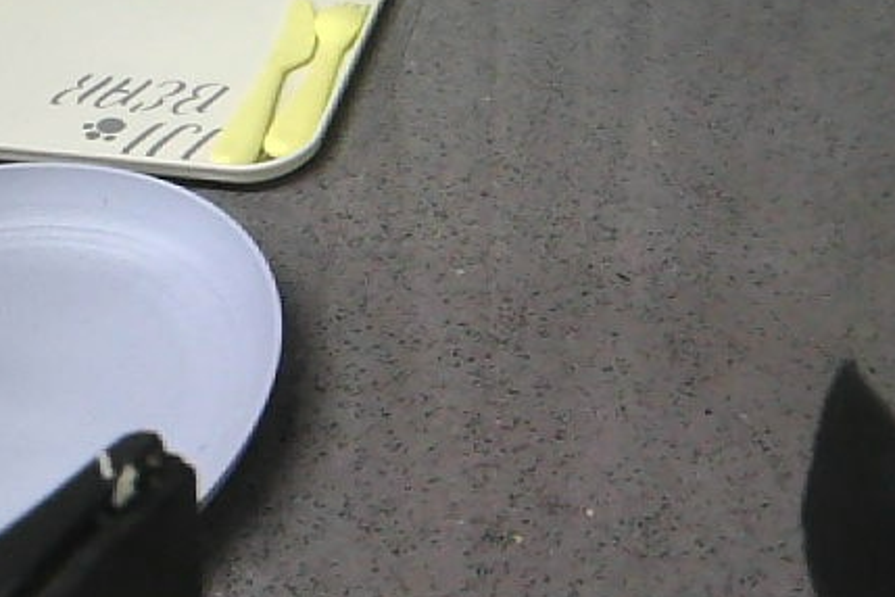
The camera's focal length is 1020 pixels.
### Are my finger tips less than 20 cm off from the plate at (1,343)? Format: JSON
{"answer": false}

